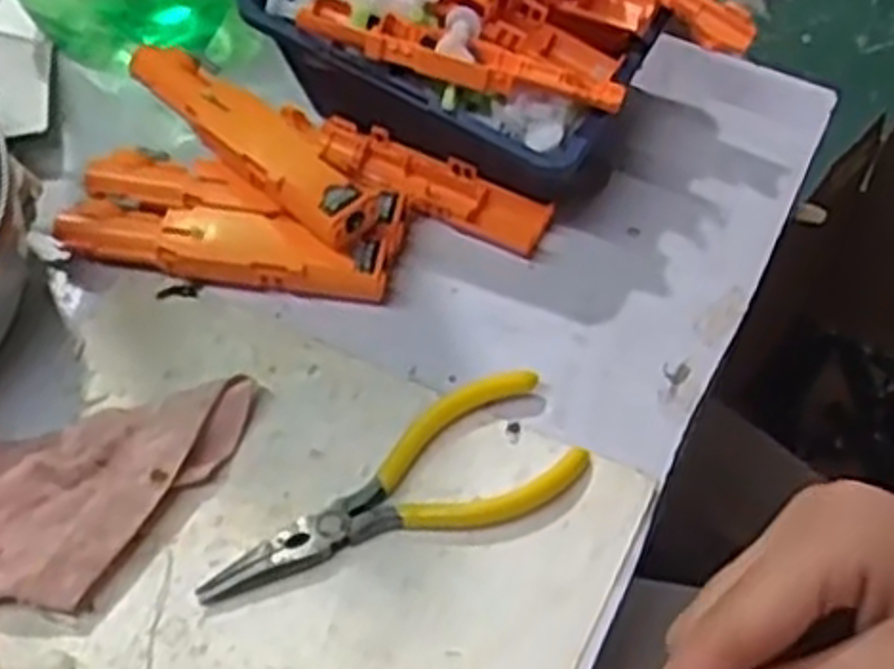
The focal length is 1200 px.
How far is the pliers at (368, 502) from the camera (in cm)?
40.1
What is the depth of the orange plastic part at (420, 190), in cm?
47.9
